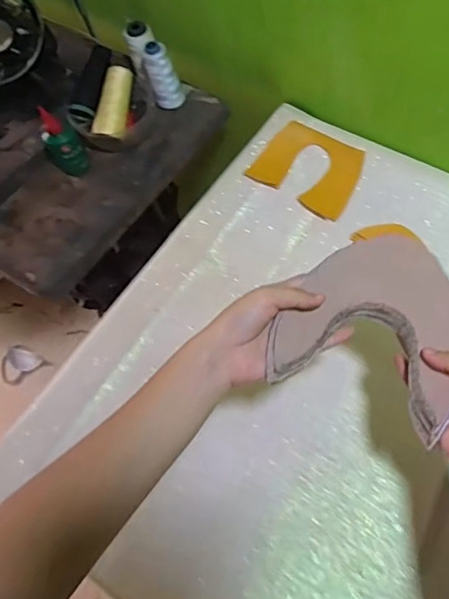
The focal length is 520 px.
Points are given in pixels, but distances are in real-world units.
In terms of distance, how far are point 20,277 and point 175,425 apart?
0.415 meters

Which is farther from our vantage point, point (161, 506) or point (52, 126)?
point (52, 126)

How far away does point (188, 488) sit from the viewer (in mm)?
618

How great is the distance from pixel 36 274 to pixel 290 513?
437 millimetres

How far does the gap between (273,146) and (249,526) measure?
46.7cm

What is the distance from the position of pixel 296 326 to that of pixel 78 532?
0.203 metres

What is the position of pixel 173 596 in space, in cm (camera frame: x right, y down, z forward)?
(-3.4, 26.4, 58.6)

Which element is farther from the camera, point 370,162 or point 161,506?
point 370,162

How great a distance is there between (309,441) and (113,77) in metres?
0.569

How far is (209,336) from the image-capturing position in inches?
17.46

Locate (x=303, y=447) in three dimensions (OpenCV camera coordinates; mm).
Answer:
(93, 150, 602)

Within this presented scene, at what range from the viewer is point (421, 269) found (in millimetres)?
470

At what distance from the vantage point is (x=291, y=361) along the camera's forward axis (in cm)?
45.1

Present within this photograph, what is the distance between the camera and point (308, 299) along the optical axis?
1.481ft

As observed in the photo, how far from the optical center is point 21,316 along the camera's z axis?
65.10 inches

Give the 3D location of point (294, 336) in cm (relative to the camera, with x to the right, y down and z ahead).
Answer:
(6.5, 2.7, 46.5)

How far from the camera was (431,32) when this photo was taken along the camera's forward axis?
51.6cm

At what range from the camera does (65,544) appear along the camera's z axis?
0.387 metres

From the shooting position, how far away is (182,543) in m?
0.601

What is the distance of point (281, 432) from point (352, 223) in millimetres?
279
